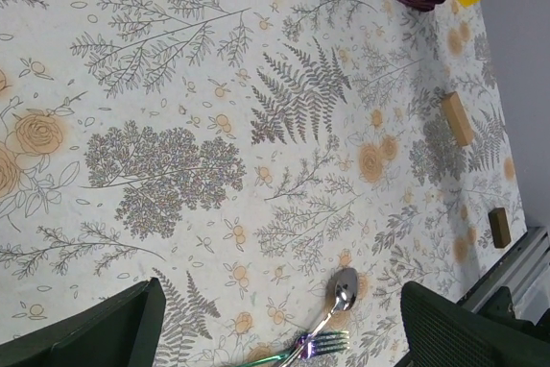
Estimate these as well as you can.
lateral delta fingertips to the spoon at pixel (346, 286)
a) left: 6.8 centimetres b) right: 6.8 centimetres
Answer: b
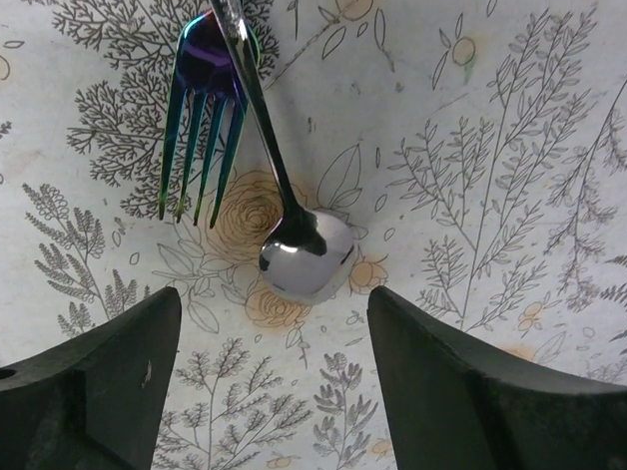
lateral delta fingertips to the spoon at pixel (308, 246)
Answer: right: 1.3 centimetres
